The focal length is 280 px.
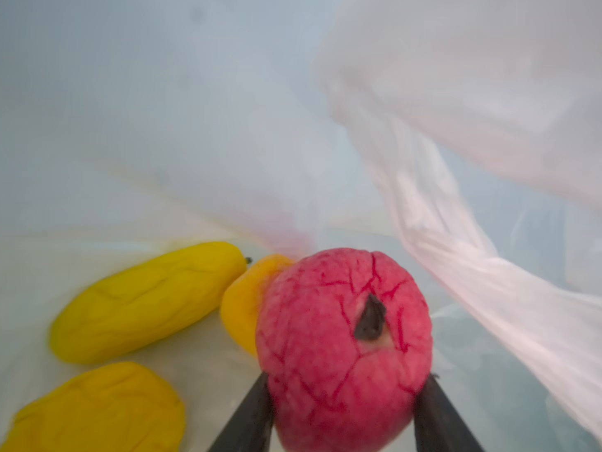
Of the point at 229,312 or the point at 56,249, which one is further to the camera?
the point at 56,249

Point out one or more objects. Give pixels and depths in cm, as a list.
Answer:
- pink-red fruit (344, 328): 7.8 cm

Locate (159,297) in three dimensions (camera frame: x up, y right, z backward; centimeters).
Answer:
(-4.4, -8.9, -19.4)

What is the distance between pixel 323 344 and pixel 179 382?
0.170 m

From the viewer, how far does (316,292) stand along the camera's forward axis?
8.5 cm

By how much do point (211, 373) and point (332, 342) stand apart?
6.37 inches

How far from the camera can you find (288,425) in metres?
0.076

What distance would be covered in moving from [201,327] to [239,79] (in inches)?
10.50

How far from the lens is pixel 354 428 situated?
2.76 inches

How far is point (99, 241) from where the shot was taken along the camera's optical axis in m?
0.264

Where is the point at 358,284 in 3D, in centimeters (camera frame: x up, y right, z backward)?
(-1.7, 1.9, -8.5)

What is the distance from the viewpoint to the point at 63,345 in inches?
7.27

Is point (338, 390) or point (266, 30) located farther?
point (266, 30)

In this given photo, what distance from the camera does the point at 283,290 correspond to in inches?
3.59

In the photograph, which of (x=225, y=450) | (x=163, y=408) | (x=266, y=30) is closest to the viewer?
(x=225, y=450)

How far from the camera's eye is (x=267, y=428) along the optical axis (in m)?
0.066

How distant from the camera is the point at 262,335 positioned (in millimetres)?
89

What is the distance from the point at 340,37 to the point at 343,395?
0.352 metres
